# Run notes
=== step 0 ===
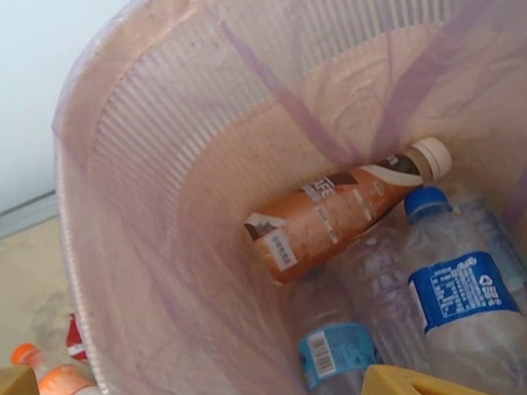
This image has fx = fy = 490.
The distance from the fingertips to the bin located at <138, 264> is 0.133 metres.
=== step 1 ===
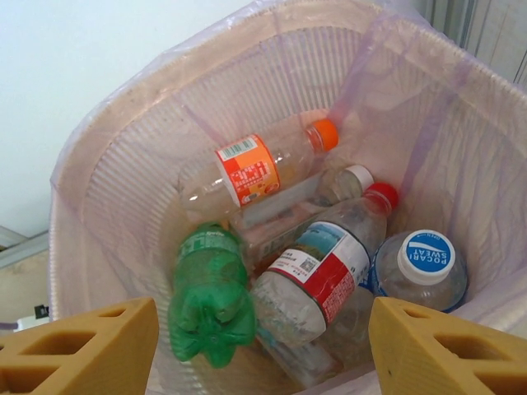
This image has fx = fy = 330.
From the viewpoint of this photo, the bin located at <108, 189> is 0.248 metres away.
